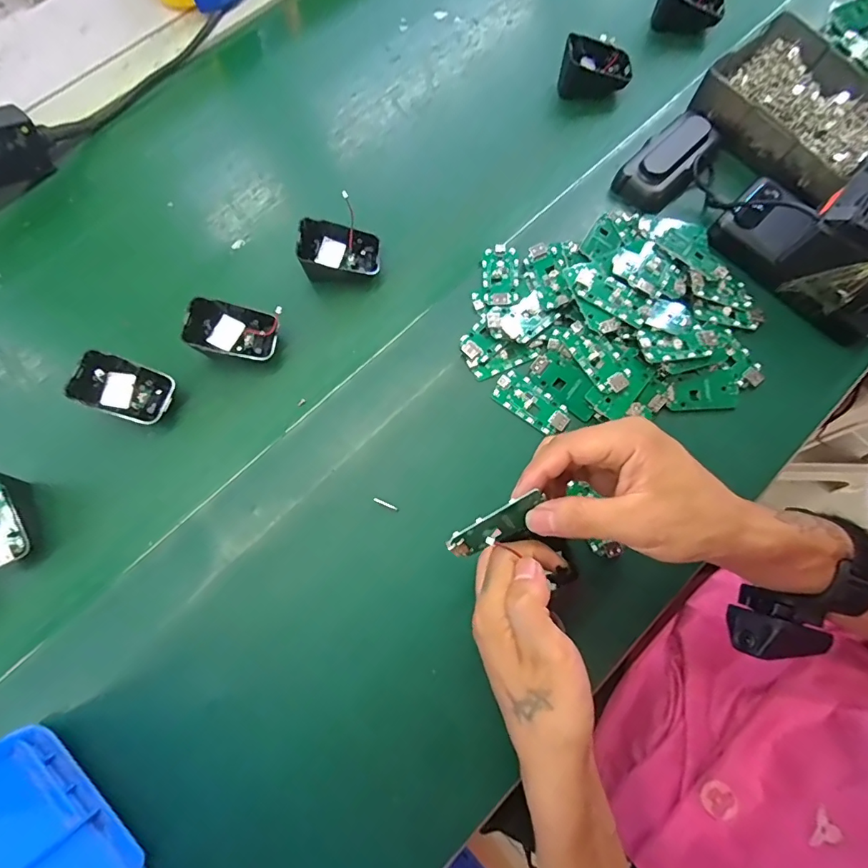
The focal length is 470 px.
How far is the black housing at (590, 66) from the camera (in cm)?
46.8
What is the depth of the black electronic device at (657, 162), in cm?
43.4
